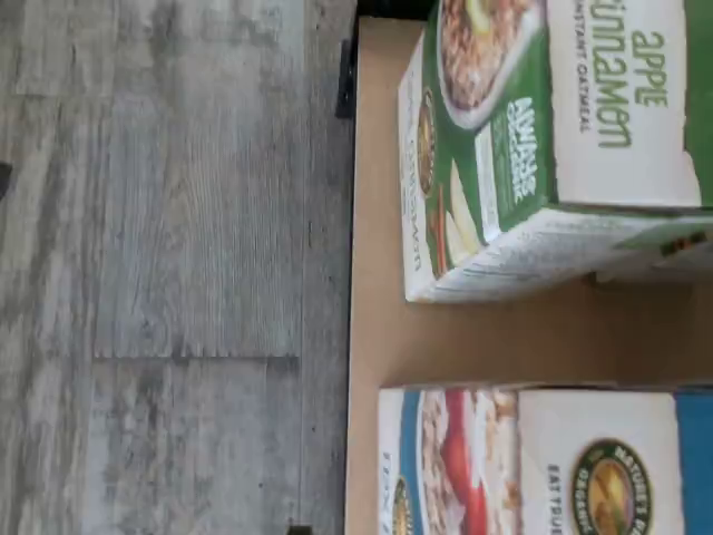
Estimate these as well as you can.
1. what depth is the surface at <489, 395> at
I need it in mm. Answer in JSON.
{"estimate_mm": 177}
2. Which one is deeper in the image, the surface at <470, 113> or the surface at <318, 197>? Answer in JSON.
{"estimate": "surface at <318, 197>"}
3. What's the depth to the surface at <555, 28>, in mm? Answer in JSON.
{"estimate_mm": 188}
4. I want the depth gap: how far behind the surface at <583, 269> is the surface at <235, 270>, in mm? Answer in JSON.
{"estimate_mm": 178}
